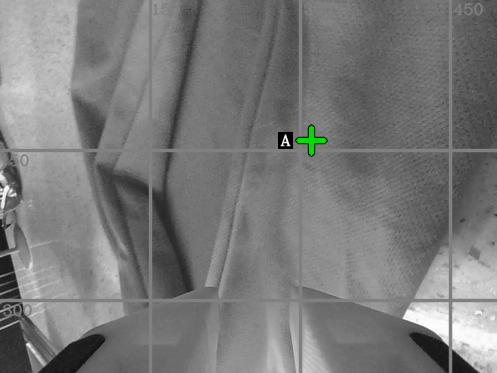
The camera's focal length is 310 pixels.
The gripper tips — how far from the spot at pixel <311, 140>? 2.7 inches
